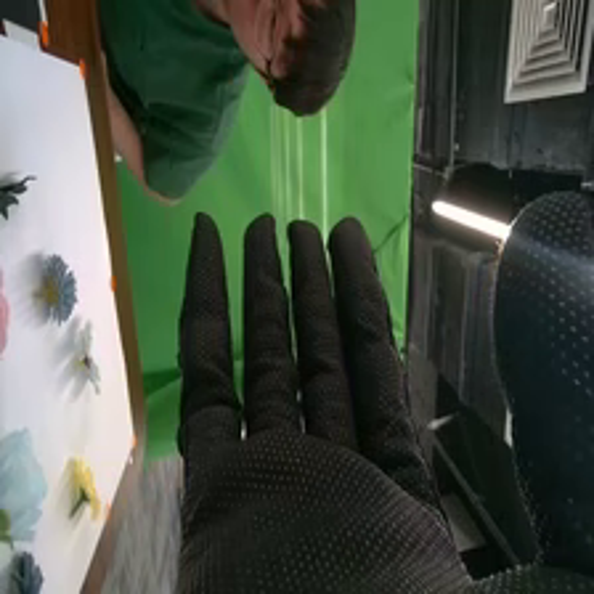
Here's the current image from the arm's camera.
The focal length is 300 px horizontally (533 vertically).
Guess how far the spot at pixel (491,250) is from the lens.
1.70 meters.
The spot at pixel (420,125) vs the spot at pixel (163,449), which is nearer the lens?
The spot at pixel (163,449).
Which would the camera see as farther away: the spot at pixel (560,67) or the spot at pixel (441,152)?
The spot at pixel (441,152).
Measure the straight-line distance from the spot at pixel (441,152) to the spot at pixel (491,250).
0.55 meters.
